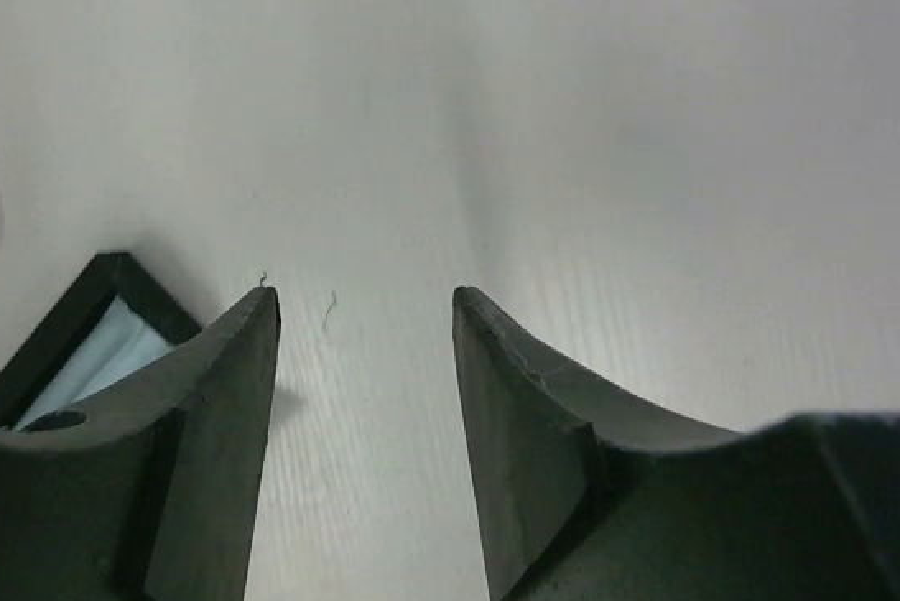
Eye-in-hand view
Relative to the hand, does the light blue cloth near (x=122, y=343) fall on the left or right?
The light blue cloth near (x=122, y=343) is positioned to the gripper's left.

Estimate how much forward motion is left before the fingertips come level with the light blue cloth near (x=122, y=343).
To be level with the light blue cloth near (x=122, y=343), the gripper must still advance 57 mm.

